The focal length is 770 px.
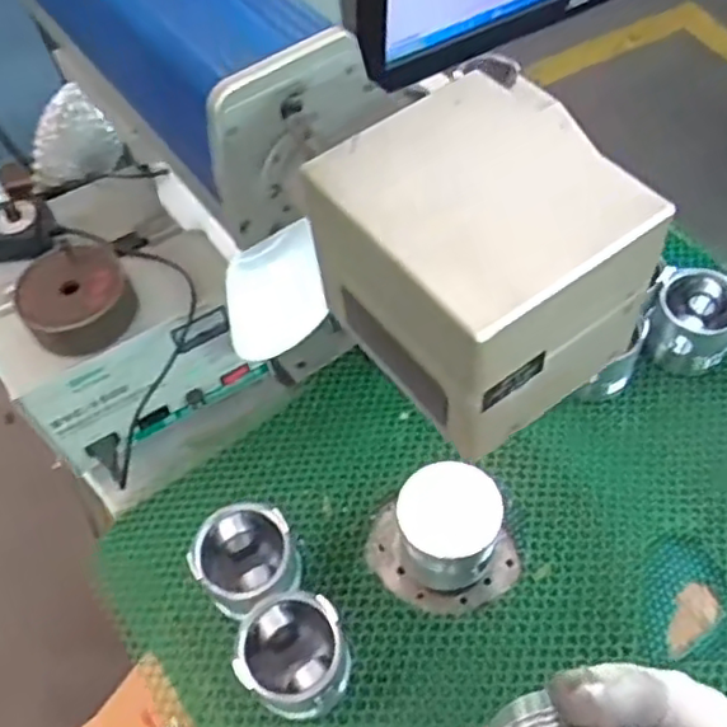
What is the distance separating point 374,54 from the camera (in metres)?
0.594

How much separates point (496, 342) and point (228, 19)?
237 millimetres

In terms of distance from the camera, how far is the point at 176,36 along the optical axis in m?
0.381

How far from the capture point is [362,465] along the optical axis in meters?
0.701

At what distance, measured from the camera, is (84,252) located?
0.638 metres

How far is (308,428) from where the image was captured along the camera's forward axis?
737mm

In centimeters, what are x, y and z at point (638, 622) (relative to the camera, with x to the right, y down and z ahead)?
(21.5, 20.2, 60.3)

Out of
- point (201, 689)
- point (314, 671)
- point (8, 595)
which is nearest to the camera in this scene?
point (314, 671)

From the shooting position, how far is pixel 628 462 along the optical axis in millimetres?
693

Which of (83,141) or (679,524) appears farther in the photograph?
(83,141)

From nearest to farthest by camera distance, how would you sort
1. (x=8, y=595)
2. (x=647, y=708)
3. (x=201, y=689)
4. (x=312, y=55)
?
1. (x=647, y=708)
2. (x=312, y=55)
3. (x=201, y=689)
4. (x=8, y=595)

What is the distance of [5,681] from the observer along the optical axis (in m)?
1.641

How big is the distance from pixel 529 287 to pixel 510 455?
1.442 feet

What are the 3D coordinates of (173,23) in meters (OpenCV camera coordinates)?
(-0.095, -0.170, 0.387)

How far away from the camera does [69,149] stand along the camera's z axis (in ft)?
2.449

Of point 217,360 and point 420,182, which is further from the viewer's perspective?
point 217,360

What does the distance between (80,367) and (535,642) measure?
0.433m

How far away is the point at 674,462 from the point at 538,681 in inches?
9.25

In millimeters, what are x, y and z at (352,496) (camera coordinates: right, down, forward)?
(-10, 117, 682)

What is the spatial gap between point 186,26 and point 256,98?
0.057 meters

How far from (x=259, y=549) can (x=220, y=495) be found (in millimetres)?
90

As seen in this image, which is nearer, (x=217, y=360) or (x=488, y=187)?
(x=488, y=187)

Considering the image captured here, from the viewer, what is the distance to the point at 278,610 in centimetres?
57.9
